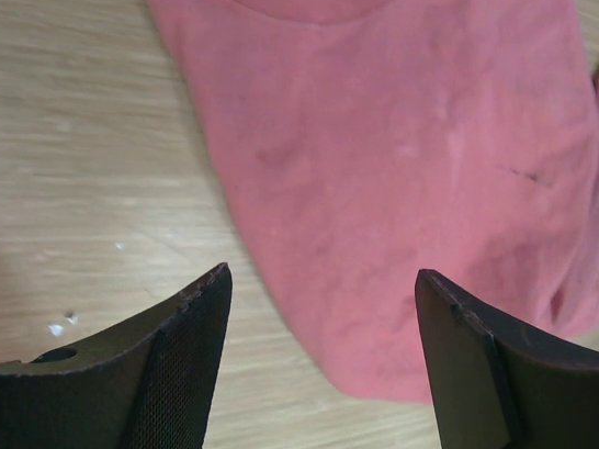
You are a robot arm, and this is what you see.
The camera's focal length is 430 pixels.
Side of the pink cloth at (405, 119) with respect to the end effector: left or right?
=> right
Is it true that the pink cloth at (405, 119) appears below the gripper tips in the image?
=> no
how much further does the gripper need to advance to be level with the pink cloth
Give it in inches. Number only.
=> 5.9
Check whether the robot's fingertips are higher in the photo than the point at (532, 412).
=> yes
